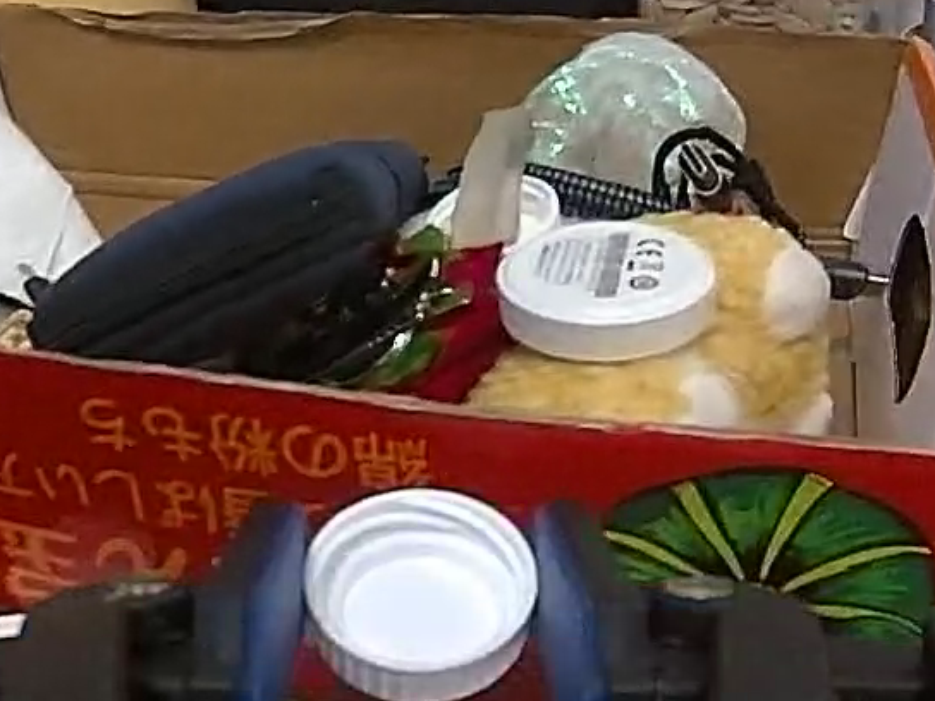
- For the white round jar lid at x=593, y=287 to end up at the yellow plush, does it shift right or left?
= right
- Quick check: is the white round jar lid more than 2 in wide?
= Nope.
